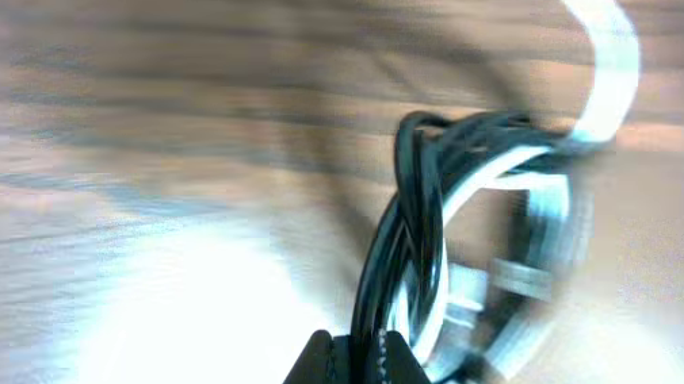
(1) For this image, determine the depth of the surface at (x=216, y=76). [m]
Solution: 0.155
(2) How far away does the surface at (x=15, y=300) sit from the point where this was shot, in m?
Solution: 0.145
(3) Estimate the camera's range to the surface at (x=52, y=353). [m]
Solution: 0.150
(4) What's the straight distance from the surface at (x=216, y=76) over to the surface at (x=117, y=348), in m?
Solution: 0.102
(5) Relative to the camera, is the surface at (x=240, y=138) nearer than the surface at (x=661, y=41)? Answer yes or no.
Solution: Yes
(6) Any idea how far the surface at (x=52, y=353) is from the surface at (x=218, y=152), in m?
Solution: 0.088
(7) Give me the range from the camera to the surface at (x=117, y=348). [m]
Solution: 0.156
